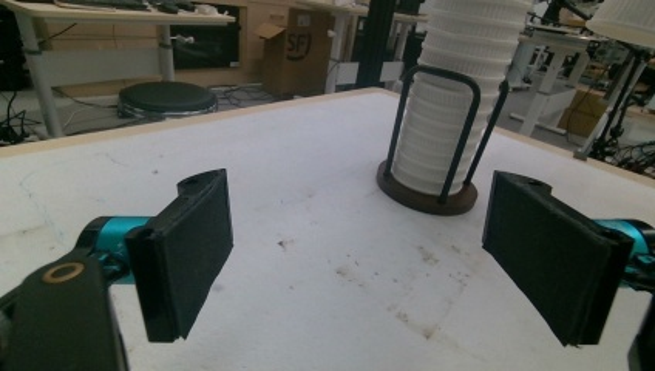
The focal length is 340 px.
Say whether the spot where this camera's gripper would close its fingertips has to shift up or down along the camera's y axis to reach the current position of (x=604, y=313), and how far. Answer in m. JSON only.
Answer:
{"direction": "down", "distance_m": 0.018}

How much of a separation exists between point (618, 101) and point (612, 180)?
56.66 inches

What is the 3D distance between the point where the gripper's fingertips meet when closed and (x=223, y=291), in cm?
13.7

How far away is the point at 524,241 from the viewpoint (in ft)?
0.285

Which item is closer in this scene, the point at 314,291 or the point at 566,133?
the point at 314,291

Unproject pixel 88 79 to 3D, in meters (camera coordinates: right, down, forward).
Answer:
(-1.150, -0.509, 1.601)

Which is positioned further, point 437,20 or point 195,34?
point 195,34

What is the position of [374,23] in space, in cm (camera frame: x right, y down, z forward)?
(19.8, -68.3, 141.6)

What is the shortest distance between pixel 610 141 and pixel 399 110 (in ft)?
6.291

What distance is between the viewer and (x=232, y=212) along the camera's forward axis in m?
0.283

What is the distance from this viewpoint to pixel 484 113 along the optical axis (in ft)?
0.970

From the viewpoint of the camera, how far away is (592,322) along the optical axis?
6.8 centimetres

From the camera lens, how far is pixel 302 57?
261.8 cm

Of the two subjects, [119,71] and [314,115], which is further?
[119,71]

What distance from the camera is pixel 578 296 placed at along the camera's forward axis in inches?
2.70

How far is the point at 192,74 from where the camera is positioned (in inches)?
100.85

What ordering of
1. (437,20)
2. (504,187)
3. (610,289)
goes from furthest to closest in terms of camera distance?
1. (437,20)
2. (504,187)
3. (610,289)

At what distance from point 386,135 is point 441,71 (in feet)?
0.720

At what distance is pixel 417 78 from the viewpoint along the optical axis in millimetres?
308

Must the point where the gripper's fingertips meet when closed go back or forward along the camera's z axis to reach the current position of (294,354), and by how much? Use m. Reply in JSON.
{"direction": "forward", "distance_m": 0.068}

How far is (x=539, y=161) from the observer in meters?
0.496

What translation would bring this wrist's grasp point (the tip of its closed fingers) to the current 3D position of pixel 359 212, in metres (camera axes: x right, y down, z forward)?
(0.019, 0.018, 0.195)

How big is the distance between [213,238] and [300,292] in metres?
0.147

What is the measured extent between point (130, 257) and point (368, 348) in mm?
162

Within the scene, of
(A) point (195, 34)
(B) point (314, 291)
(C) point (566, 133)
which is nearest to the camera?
(B) point (314, 291)

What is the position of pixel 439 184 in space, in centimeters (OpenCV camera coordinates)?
(10.8, -0.1, 32.3)

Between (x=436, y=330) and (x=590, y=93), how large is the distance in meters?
3.587
